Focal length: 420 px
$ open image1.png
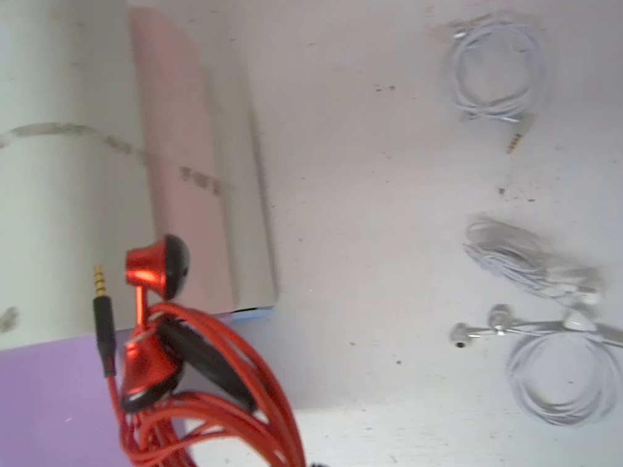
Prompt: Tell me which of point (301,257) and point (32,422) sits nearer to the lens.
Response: point (32,422)

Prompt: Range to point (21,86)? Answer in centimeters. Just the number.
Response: 17.7

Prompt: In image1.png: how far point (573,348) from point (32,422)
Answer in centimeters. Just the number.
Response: 37.5

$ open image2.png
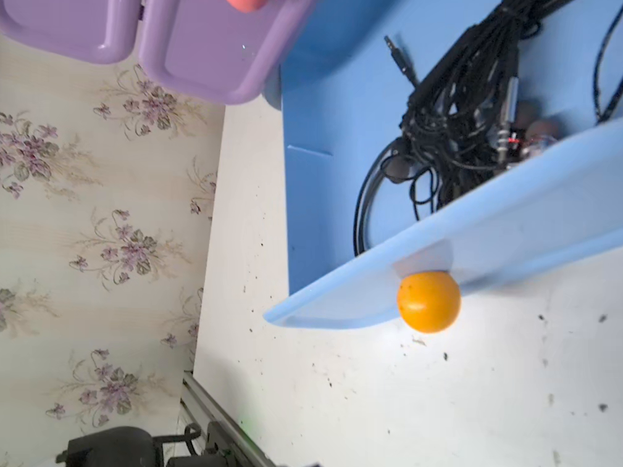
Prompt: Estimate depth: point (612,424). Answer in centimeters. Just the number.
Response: 13.6

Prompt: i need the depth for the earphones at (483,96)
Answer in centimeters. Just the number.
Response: 17.3

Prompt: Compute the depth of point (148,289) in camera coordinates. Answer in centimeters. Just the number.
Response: 67.1

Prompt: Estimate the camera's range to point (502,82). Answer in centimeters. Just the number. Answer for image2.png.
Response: 16.8

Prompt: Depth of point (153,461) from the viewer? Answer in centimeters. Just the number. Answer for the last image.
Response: 36.4

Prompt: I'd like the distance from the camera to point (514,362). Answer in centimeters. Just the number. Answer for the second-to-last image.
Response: 30.3

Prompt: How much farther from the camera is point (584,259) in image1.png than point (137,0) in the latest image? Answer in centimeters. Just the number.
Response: 10.7

